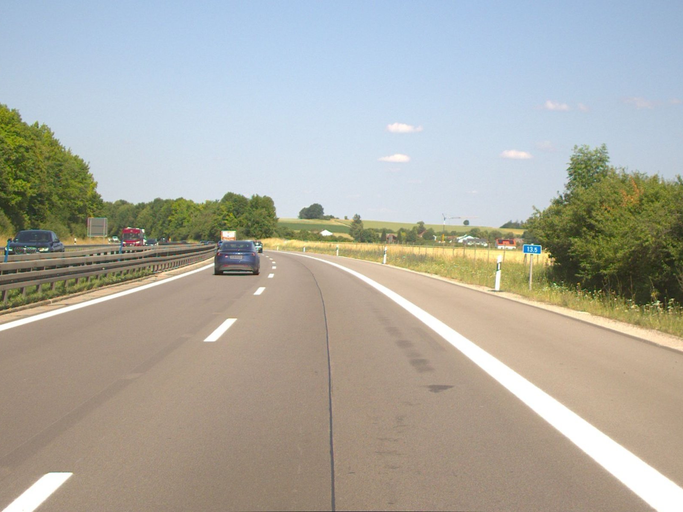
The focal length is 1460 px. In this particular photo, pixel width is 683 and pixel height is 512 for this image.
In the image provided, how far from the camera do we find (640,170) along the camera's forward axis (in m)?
42.5

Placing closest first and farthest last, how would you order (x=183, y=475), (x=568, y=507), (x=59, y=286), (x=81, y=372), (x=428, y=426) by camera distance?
(x=568, y=507), (x=183, y=475), (x=428, y=426), (x=81, y=372), (x=59, y=286)

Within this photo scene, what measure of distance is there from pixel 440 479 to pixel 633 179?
3433 cm

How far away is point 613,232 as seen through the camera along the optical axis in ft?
130

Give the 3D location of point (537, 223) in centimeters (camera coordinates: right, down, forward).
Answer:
(633, -105, 4727)

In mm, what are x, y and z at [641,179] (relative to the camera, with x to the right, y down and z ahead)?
(8676, -2199, 42284)

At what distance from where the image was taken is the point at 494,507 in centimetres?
831

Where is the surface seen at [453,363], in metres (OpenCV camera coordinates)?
(1.36, 1.30, 17.72)

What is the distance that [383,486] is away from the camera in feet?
29.1

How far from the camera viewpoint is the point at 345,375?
16.0 meters

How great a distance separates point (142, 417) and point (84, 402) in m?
1.28

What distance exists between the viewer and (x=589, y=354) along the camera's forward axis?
1934 centimetres

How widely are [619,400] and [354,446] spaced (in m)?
4.17

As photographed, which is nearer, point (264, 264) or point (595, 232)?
point (595, 232)

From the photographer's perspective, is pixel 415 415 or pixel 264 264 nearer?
pixel 415 415

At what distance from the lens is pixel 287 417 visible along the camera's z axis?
1238 centimetres

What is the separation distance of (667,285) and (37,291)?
14336 mm

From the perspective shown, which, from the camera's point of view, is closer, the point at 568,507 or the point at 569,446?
the point at 568,507

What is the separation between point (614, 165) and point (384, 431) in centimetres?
3589

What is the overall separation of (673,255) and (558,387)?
18.2 metres

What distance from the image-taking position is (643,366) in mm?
17558

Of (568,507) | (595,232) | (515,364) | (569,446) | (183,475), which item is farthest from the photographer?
(595,232)

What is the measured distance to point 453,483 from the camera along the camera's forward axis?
30.1 ft
